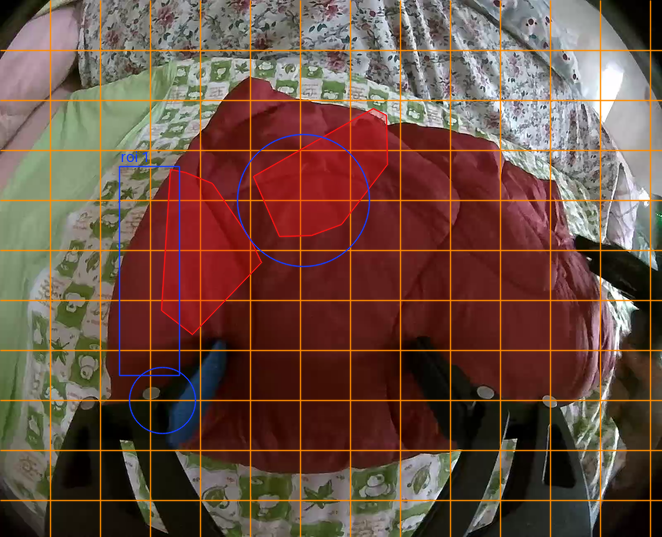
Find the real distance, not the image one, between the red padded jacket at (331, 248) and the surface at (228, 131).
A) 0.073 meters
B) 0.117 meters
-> B
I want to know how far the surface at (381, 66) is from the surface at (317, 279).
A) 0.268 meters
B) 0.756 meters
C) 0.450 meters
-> C
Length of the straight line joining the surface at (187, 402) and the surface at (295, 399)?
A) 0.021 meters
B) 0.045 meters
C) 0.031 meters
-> B
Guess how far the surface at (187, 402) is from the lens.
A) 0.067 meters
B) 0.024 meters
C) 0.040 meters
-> A
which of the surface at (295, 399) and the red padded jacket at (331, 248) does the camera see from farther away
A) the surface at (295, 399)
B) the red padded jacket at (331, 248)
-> B
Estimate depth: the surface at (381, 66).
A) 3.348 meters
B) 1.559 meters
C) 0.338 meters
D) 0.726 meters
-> C
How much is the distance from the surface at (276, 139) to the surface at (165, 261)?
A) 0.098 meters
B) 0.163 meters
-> A
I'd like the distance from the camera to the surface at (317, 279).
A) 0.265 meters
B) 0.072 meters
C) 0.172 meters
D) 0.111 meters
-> D
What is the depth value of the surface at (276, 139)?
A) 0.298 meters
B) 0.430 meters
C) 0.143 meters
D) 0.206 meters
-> C
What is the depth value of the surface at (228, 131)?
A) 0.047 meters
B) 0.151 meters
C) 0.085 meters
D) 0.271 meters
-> B
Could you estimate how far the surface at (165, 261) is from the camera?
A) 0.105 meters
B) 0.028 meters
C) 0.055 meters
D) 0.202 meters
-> A
